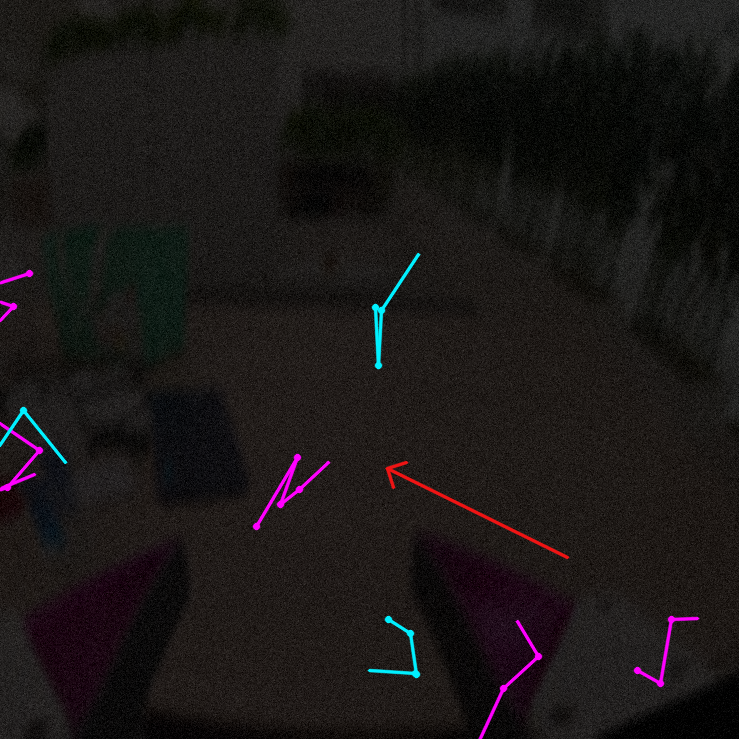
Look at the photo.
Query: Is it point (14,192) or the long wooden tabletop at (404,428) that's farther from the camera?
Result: When point (14,192) and the long wooden tabletop at (404,428) are compared by camera distance, the farther is point (14,192).
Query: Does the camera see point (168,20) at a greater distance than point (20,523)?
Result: Yes.
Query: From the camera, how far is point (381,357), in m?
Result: From the viewpoint of this photo, point (381,357) is 1.06 metres away.
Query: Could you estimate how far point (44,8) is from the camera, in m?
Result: In camera coordinates, point (44,8) has a depth of 4.31 metres.
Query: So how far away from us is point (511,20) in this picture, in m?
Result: Relative to the camera, point (511,20) sits at a depth of 4.79 metres.
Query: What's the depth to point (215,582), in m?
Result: From the viewpoint of this photo, point (215,582) is 0.52 metres away.
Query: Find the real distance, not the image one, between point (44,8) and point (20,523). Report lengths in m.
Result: Point (44,8) and point (20,523) are 7.06 metres apart.
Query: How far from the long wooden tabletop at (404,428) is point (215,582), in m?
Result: A straight line from point (215,582) to the long wooden tabletop at (404,428) would be 0.41 metres long.
